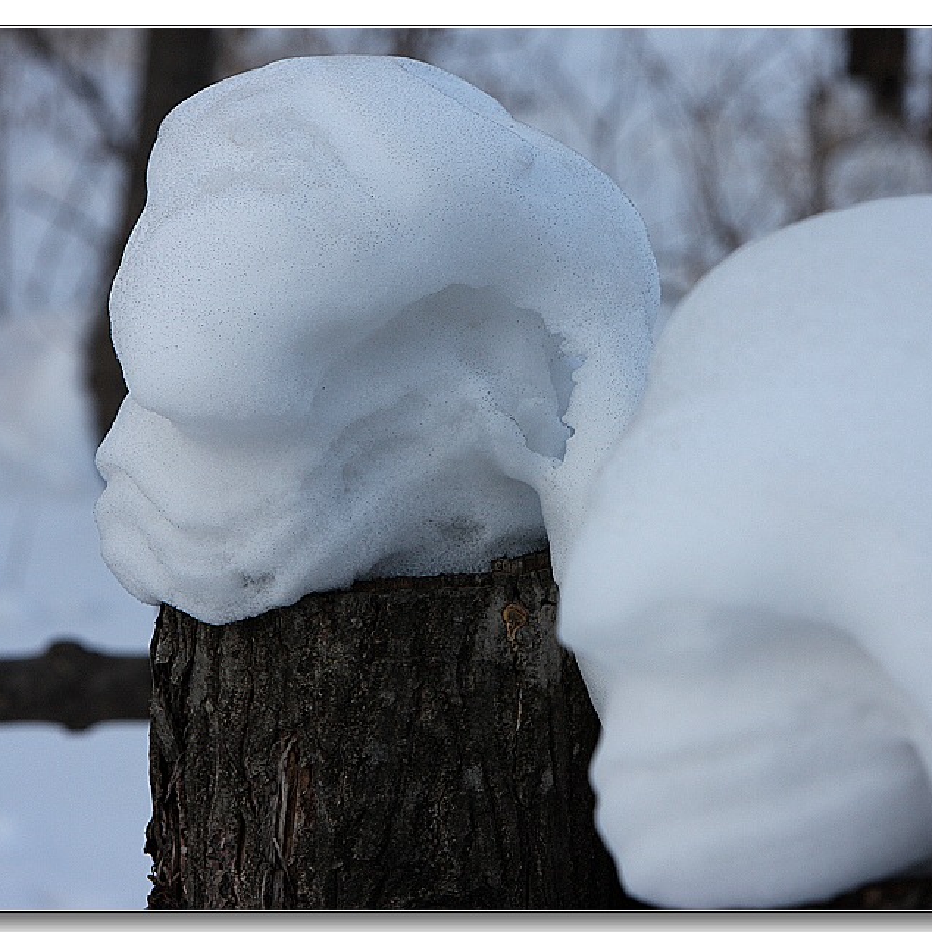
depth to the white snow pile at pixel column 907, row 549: 77 cm
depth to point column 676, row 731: 80 cm
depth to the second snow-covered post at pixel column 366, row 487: 98 cm
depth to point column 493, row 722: 100 cm
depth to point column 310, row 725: 99 cm
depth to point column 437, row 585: 99 cm
